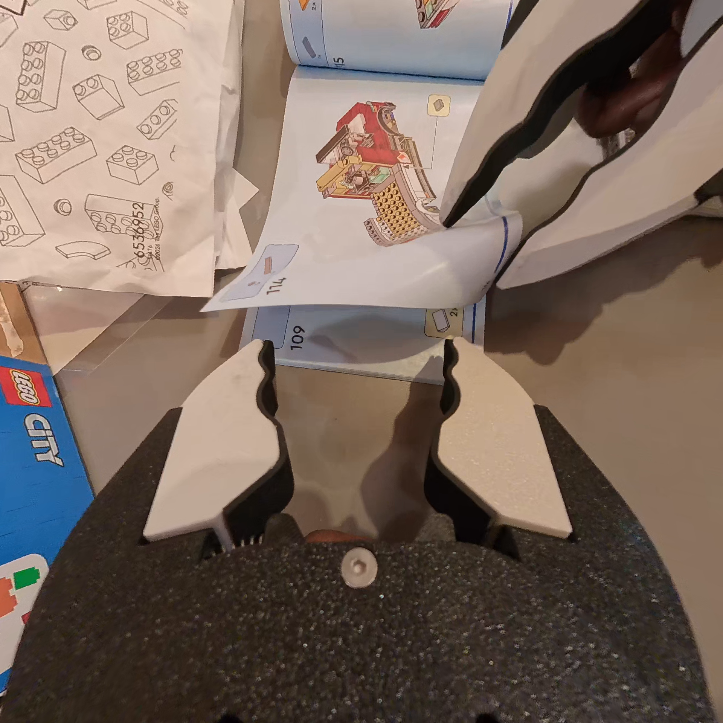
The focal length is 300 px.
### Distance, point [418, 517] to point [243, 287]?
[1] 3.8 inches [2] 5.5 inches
2

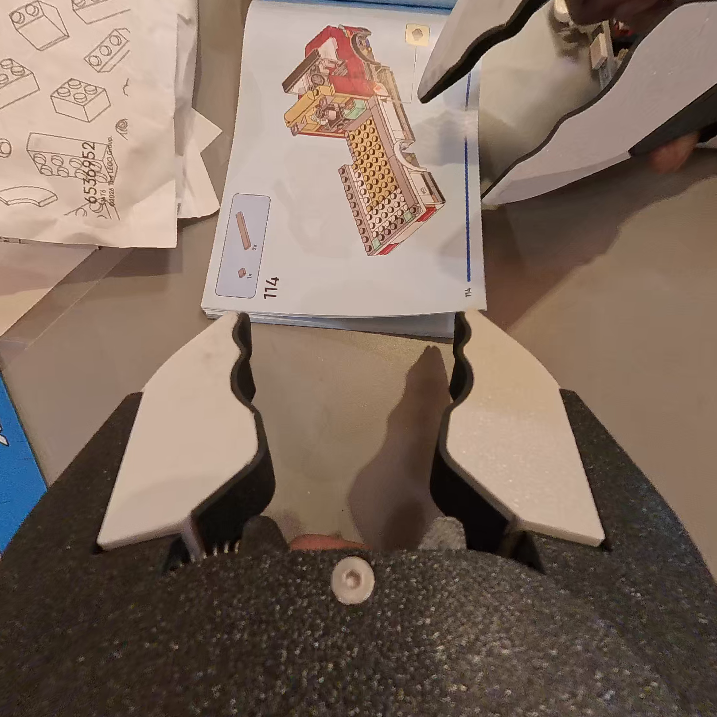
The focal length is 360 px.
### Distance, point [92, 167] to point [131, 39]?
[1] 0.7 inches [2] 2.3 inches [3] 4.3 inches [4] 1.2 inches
2

